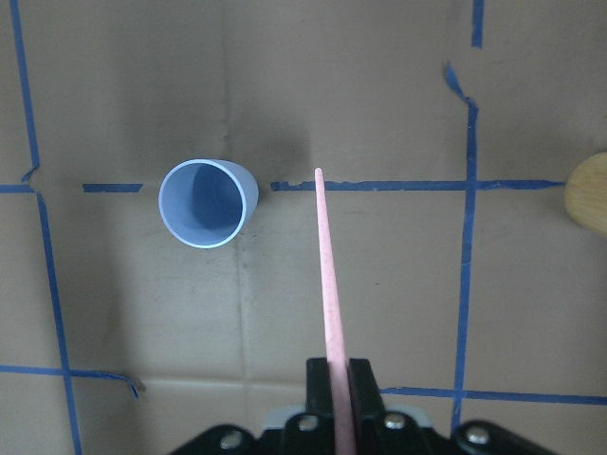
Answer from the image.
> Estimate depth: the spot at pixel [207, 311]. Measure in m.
I'd say 0.522 m.
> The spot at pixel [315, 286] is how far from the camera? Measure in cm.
The spot at pixel [315, 286] sits about 49.8 cm away.
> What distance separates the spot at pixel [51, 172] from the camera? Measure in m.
Roughly 0.512 m from the viewpoint.
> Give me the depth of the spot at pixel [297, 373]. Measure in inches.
That's 20.6 in.
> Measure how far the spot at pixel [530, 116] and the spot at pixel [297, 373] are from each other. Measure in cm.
38.0 cm
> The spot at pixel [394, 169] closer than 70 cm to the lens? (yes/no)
yes
